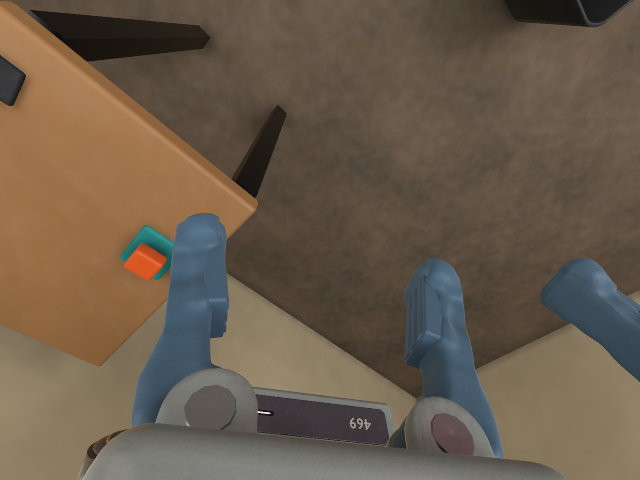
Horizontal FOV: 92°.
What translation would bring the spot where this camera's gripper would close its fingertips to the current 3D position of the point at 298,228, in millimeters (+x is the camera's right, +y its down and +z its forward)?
(-101, -61, 1323)

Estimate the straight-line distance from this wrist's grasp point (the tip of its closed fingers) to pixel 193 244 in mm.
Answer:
48

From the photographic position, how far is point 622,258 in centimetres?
156.6

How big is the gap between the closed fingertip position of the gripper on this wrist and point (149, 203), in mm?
478

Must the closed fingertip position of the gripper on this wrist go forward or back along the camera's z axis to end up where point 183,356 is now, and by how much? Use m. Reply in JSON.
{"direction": "back", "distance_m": 0.055}

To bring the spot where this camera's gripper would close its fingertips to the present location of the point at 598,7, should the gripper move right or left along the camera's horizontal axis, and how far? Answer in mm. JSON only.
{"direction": "right", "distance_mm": 704}

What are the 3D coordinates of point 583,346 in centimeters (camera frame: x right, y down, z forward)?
(145.7, 58.9, 171.4)

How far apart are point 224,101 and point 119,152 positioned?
0.783 m

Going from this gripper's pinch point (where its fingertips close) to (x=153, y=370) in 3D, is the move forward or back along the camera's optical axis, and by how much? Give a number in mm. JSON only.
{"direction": "back", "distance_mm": 59}

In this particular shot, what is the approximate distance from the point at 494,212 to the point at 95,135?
1477 mm

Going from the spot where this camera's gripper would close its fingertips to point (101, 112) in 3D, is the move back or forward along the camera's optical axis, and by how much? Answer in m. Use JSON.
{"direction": "forward", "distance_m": 0.306}

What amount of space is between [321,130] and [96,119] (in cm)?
87.1

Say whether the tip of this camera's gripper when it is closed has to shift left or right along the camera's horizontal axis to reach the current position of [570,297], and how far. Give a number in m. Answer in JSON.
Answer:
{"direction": "right", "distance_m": 0.096}

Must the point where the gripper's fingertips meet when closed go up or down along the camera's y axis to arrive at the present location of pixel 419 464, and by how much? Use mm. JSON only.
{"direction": "down", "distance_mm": 26}

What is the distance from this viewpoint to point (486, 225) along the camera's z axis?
1449 mm

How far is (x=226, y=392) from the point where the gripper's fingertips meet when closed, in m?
0.068

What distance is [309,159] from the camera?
4.153 feet

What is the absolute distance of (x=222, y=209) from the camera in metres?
0.513

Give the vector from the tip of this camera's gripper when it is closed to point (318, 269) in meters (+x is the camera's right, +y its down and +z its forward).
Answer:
(-0.008, 0.143, 1.458)

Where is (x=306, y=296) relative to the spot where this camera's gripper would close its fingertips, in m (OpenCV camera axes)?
(-0.074, 0.299, 1.560)
